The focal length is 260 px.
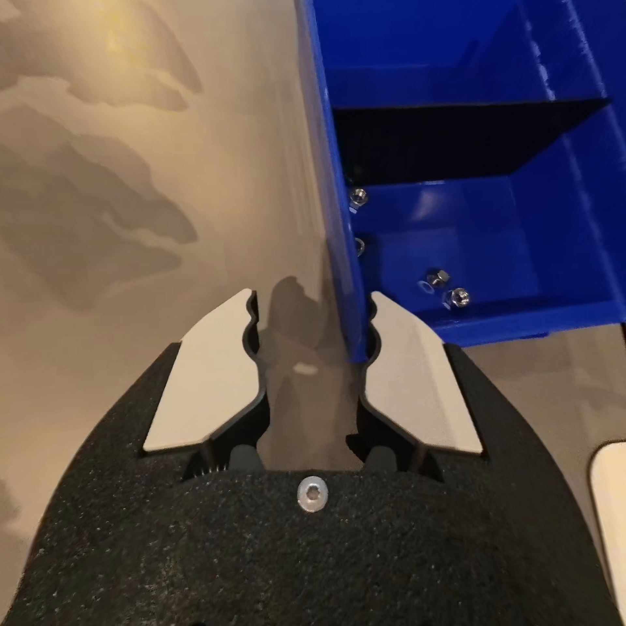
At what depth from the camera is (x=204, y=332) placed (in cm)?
9.5

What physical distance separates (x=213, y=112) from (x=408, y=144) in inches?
6.99

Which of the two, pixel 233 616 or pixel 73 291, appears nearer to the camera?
pixel 233 616

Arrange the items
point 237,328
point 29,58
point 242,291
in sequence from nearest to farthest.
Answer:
1. point 237,328
2. point 242,291
3. point 29,58

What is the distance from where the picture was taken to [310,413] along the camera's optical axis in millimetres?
204

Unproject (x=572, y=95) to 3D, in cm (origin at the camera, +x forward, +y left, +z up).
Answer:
(19.8, -19.6, 16.4)

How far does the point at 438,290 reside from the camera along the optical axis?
228mm

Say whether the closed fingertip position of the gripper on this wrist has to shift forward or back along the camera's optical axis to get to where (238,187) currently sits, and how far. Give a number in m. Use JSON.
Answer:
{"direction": "forward", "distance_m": 0.088}

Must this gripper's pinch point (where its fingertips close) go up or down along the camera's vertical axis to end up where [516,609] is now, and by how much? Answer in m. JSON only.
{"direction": "down", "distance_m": 0.051}

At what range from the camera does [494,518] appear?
4.8 centimetres

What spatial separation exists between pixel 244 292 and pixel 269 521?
92mm

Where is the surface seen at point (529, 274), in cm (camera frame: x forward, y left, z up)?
(23.9, -19.7, 3.5)

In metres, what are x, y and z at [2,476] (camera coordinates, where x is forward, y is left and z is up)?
(0.177, 0.210, -0.111)

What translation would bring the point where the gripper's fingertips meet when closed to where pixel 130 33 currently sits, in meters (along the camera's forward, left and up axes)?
(0.103, 0.171, 0.251)

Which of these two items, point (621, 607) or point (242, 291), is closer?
point (242, 291)

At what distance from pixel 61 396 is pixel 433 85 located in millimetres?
427

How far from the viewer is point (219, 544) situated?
4.2cm

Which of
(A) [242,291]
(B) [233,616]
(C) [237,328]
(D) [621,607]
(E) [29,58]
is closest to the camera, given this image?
(B) [233,616]

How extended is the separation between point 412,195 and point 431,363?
0.210 metres

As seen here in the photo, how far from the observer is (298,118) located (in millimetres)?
247

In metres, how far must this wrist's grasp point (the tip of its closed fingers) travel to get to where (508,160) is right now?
0.229

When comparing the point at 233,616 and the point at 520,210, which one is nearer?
the point at 233,616

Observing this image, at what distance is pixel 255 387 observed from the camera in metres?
0.074

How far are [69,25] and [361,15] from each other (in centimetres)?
26.5

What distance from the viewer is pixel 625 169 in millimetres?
176

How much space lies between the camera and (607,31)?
178mm

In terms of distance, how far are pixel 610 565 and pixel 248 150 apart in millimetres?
445
